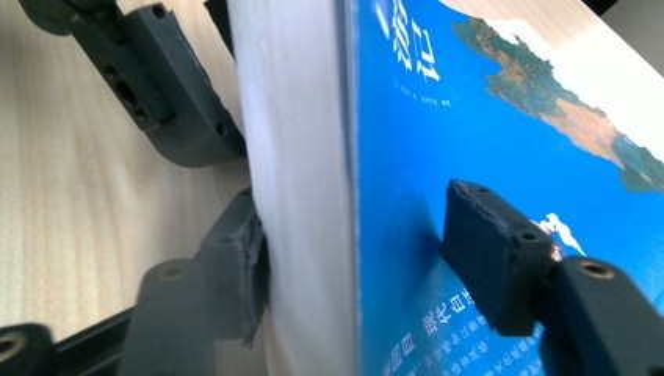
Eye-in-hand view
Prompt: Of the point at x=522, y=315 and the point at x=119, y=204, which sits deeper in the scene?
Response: point at x=119, y=204

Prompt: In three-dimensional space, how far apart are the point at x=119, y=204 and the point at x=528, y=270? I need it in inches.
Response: 4.9

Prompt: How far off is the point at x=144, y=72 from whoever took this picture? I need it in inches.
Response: 3.1

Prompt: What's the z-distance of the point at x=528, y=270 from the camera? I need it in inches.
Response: 2.7

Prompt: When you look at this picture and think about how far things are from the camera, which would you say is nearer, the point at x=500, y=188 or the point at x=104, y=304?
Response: point at x=104, y=304

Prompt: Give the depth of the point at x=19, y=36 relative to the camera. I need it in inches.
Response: 5.5

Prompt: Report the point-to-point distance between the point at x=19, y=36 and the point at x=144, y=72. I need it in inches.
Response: 4.4

